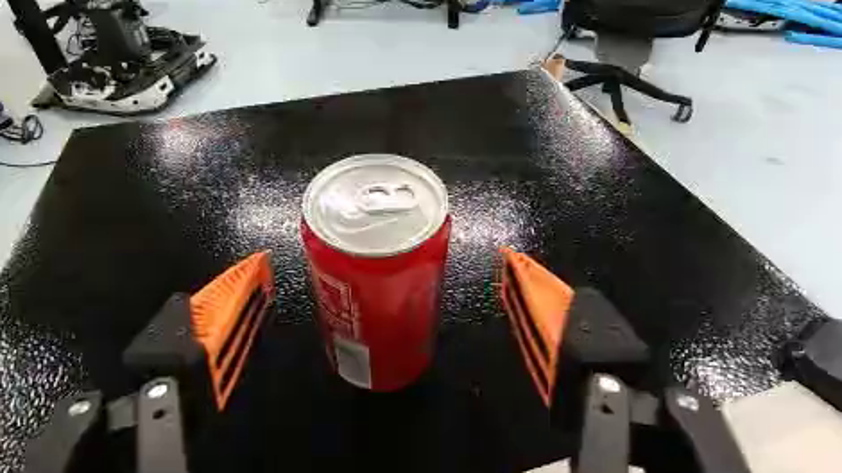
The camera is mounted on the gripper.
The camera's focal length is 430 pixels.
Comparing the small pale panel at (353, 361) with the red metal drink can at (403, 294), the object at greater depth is the small pale panel.
